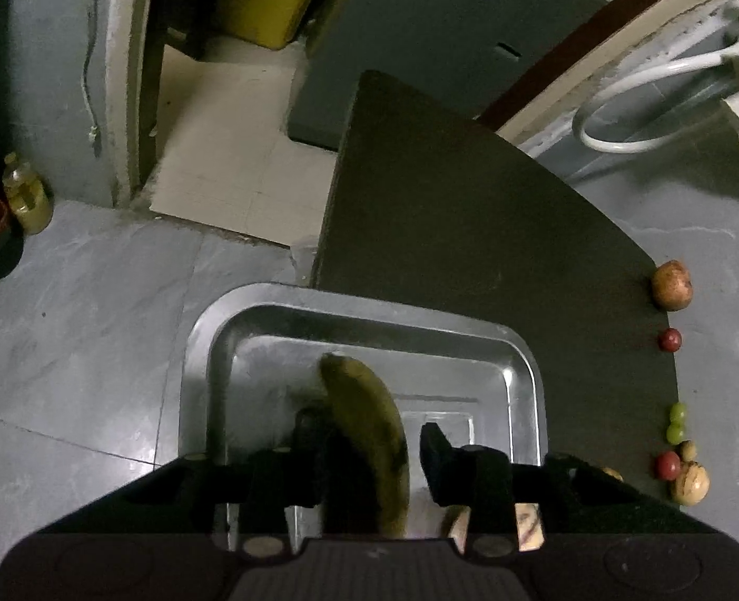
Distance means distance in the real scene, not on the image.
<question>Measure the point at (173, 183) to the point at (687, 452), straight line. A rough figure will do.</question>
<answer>121cm.</answer>
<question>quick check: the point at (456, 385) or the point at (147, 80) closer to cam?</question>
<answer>The point at (456, 385).</answer>
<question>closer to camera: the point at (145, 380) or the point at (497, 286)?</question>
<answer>The point at (497, 286).</answer>
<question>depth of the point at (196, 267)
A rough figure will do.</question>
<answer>91cm.</answer>
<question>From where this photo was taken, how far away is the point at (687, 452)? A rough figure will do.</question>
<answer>33cm.</answer>
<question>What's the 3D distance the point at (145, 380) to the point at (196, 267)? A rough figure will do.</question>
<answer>31cm.</answer>
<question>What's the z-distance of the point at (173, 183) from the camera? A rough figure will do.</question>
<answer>94cm.</answer>
